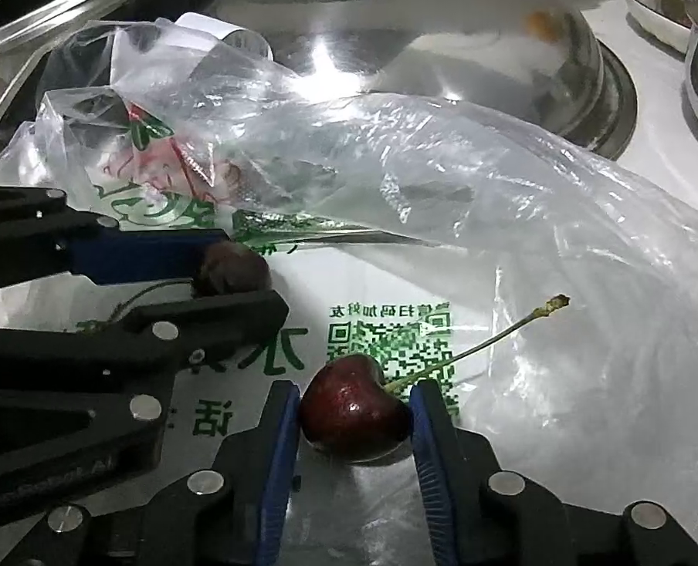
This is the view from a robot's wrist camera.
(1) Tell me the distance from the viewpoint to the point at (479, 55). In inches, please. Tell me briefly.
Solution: That's 7.6 inches.
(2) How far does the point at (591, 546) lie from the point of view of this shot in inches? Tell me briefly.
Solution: 2.5 inches from the camera.
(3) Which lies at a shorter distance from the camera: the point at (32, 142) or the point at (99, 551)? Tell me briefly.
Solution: It looks like the point at (99, 551) is nearer.
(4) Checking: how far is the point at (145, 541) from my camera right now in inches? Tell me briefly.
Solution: I'd say 2.5 inches.
